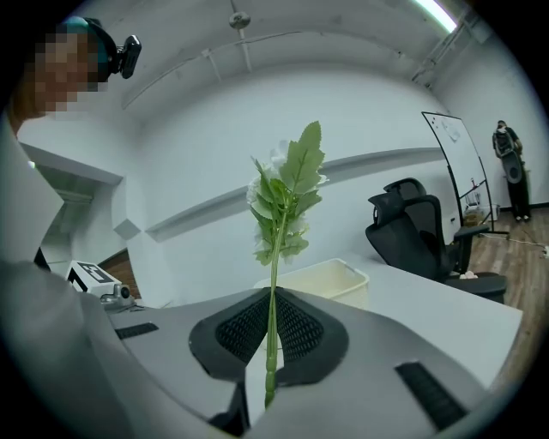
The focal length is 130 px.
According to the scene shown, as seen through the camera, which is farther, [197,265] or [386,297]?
[197,265]

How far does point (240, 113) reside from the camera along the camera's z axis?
101.0cm

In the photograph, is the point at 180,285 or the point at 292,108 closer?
the point at 292,108

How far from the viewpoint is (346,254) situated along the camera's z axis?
2.889 feet

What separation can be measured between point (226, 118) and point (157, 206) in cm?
108.4

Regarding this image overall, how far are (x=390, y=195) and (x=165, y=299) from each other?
2.136 m

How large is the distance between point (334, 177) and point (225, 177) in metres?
0.959

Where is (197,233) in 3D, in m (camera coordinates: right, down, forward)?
(-0.735, 0.115, 1.124)

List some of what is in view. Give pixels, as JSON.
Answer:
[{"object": "flowers", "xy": [286, 196]}, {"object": "stem", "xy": [273, 300]}]

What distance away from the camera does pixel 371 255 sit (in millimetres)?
1032

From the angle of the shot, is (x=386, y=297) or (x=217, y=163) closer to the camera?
(x=386, y=297)

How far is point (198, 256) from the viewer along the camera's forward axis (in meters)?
1.115

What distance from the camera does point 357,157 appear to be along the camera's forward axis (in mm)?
986

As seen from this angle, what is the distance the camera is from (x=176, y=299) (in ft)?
3.593

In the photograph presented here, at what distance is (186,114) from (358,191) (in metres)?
2.010

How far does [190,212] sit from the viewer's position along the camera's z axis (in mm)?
1072

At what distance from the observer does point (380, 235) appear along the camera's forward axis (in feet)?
1.897

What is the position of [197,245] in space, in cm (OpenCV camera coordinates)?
(-73.7, 22.9, 112.0)
